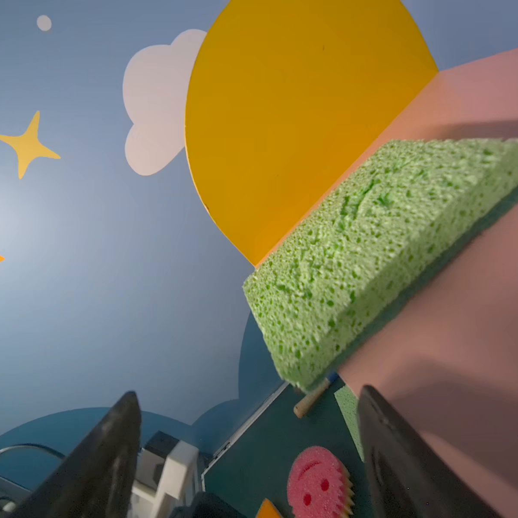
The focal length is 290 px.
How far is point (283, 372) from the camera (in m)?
0.11
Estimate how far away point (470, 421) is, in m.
0.08
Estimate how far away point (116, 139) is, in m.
0.54
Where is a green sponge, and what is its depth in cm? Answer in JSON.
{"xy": [405, 209], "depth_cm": 11.4}
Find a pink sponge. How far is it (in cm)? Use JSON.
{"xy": [319, 490], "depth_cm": 44.4}
